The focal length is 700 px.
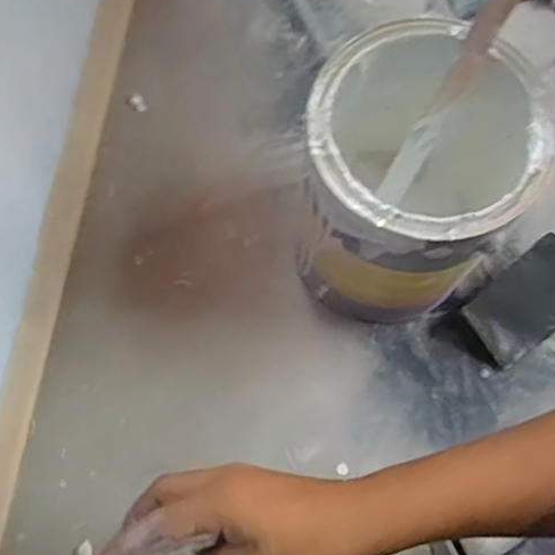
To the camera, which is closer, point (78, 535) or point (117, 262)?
point (78, 535)

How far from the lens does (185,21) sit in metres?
0.75

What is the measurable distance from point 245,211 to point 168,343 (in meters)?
0.15

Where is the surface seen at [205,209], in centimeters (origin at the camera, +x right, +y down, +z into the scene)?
(-7.1, -6.5, 67.3)

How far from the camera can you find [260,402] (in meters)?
0.63

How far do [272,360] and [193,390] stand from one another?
0.256ft

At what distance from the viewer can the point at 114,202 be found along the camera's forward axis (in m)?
0.68

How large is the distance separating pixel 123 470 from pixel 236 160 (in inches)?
12.49

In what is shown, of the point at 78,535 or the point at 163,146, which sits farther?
the point at 163,146

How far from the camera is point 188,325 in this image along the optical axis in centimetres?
63.9

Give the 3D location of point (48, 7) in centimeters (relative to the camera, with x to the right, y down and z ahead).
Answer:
(-17.8, -20.8, 54.0)

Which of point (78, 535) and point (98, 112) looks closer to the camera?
point (78, 535)

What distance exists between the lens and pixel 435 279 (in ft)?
1.79

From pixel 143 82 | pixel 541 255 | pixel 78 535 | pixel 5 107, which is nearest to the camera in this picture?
pixel 5 107

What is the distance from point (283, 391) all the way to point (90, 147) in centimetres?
29.1

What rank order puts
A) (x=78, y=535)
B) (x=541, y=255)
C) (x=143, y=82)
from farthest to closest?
(x=143, y=82), (x=541, y=255), (x=78, y=535)

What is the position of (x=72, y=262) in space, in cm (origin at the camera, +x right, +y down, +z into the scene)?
(-19.5, -1.3, 64.6)

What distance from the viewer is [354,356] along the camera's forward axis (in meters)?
0.64

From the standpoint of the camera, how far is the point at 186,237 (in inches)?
26.06

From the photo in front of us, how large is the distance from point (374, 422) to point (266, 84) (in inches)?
14.23

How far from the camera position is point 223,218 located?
669 millimetres

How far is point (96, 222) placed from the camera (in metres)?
0.67

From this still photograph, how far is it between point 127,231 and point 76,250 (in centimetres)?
5.1
